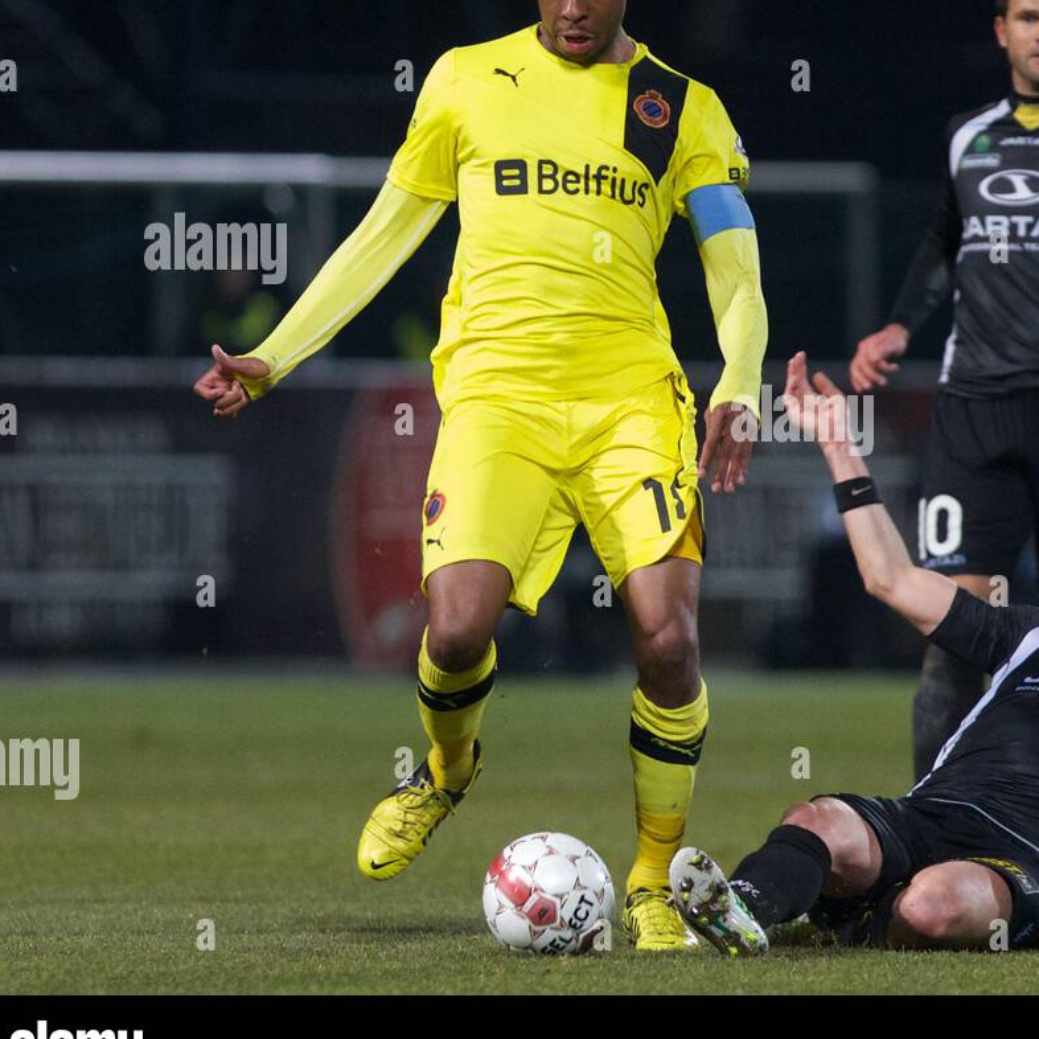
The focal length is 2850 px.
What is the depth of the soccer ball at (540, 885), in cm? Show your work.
Opposite edges: (481, 893), (615, 893)
Physical span ≈ 29.1 cm
Span in the image = 615 − 481 = 134 px
Depth = focal length × physical span ÷ span in the image = 2850 × 29.1 ÷ 134 = 618.9 cm
